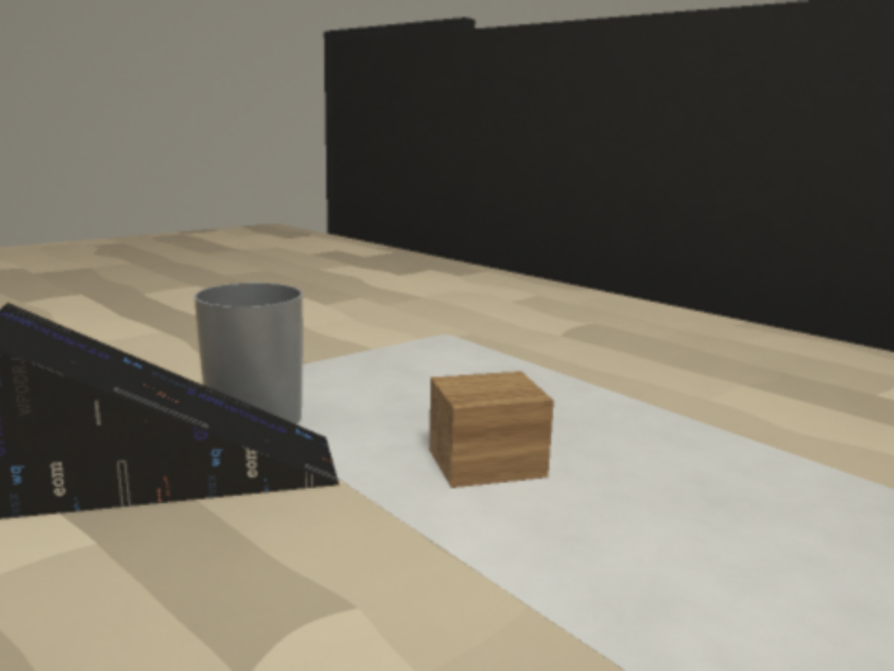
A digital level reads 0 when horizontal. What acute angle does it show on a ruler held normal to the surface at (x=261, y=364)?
about 2°
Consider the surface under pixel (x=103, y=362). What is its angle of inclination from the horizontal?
about 29°
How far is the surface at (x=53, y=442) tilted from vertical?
about 0°
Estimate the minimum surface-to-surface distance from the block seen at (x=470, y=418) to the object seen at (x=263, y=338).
about 8 cm
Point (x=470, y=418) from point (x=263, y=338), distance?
about 12 cm
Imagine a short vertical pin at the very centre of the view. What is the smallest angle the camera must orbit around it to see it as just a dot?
about 74°
